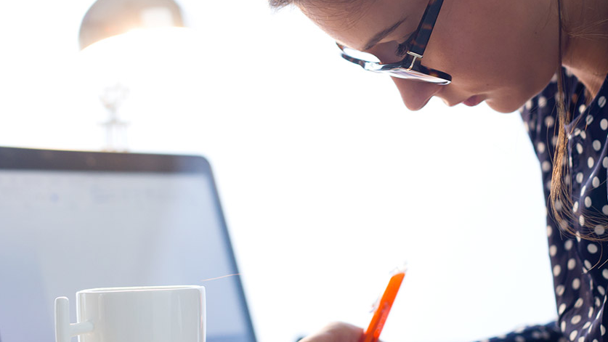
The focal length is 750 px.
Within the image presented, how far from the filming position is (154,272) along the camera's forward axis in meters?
1.15

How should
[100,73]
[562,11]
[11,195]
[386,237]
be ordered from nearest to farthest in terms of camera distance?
[562,11], [11,195], [100,73], [386,237]

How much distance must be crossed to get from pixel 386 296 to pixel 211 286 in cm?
54

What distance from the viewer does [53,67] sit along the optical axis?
1538 mm

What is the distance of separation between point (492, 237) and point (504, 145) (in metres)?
0.21

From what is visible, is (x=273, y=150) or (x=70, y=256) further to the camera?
(x=273, y=150)

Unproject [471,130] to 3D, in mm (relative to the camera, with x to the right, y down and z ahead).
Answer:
(389, -94, 1695)

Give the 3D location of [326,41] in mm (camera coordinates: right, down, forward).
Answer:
(54, -305, 1747)

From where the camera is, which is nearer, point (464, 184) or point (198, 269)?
point (198, 269)

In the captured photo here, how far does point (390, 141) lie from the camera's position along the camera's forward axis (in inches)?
68.2

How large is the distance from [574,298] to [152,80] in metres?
1.11

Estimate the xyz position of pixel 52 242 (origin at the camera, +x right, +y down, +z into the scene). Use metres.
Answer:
(-0.35, 0.10, 1.07)

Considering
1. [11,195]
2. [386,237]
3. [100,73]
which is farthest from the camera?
[386,237]

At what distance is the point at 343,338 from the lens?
0.81 m

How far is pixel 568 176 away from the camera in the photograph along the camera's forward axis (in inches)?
30.9

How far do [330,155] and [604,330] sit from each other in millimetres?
1079

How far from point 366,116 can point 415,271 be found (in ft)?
1.25

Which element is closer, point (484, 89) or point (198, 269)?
point (484, 89)

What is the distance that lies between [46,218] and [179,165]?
235mm

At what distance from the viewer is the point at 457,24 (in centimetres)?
71

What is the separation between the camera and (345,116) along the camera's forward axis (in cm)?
175

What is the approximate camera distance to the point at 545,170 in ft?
3.11

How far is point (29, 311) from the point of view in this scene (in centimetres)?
101
